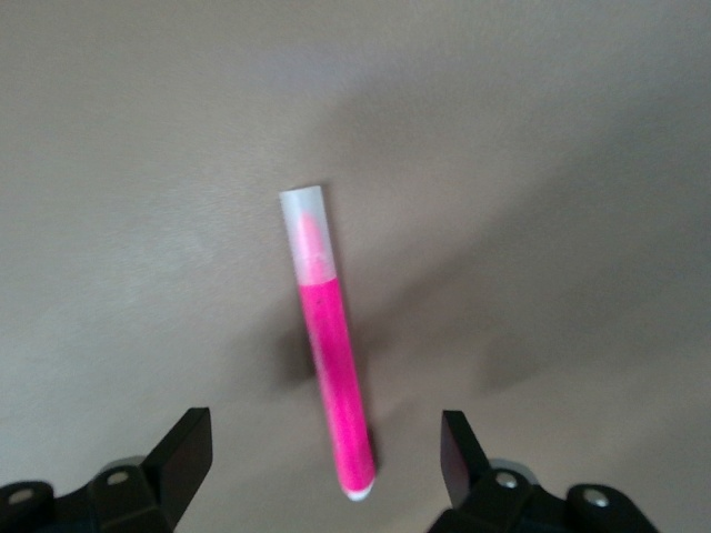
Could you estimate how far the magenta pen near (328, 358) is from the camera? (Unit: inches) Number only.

6.6

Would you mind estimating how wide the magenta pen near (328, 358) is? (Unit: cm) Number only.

1.6

